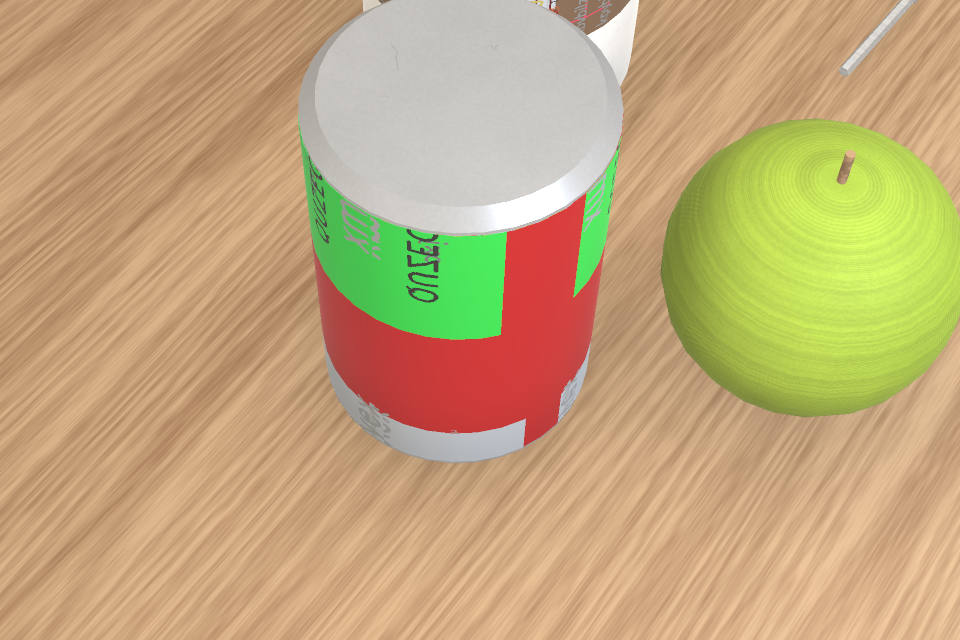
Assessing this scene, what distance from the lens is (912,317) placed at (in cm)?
37.6

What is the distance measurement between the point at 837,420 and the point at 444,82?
0.516 feet

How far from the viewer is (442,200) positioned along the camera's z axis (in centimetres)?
32.6

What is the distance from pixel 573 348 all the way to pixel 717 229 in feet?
0.155

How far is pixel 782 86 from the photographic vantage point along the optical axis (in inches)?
19.51

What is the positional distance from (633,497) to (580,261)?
83 mm

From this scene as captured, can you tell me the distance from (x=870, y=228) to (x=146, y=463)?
20.0 centimetres

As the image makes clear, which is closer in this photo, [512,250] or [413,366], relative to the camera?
[512,250]

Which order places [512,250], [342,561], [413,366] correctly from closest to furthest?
[512,250], [413,366], [342,561]

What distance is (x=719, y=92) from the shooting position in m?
0.493

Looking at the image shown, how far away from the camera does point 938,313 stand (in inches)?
14.98

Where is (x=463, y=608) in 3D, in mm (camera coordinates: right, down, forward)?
(-4, 74, 391)

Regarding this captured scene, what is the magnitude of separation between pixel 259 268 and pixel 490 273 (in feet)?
0.426

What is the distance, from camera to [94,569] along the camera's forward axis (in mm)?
395

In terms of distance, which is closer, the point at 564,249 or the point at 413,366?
the point at 564,249

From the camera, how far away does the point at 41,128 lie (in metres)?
0.479

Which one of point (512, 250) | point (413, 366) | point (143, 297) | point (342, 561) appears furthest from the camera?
point (143, 297)

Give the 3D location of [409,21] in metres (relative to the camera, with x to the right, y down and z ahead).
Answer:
(-0.016, -0.070, 0.355)

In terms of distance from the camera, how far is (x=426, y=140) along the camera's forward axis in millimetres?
335

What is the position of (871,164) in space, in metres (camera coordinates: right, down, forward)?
(0.098, -0.039, 0.383)

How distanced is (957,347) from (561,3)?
151 mm

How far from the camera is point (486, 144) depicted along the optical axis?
1.098 feet
